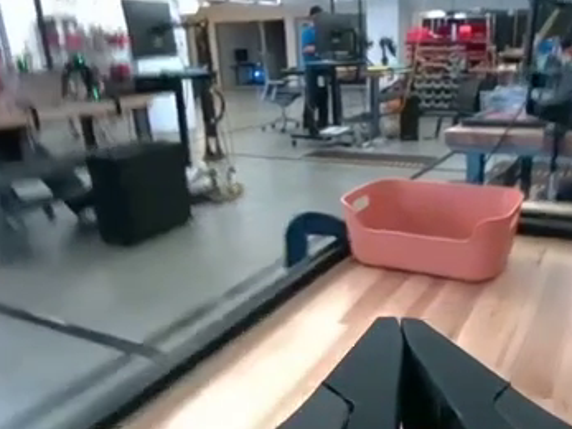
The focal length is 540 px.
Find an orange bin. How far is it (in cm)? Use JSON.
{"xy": [432, 225], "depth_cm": 72.4}
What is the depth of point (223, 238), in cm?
338.5
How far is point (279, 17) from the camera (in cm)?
505.6
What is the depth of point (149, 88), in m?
3.94
